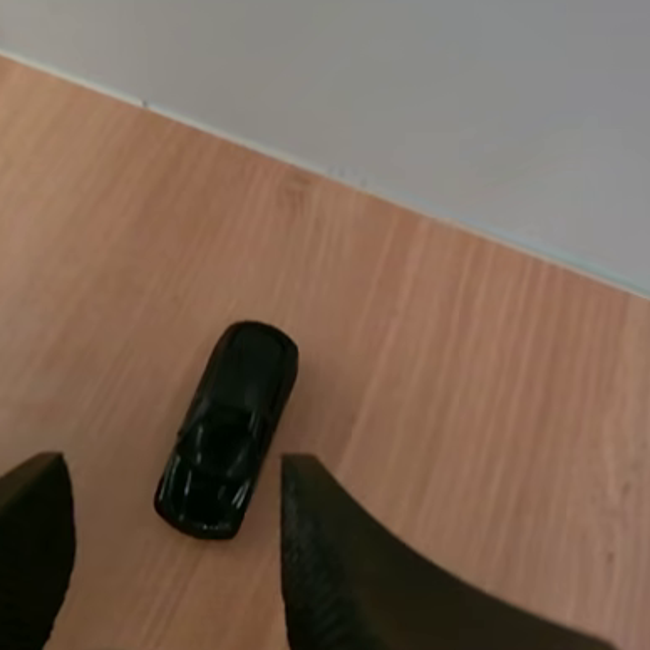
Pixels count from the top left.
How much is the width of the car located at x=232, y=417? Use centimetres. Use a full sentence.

The car located at x=232, y=417 is roughly 2.7 cm across.

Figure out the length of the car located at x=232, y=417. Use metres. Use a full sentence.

The span of the car located at x=232, y=417 along its longest direction is 0.067 m.

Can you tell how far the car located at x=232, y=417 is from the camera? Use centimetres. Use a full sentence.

In this image, the depth of the car located at x=232, y=417 is roughly 19.4 cm.

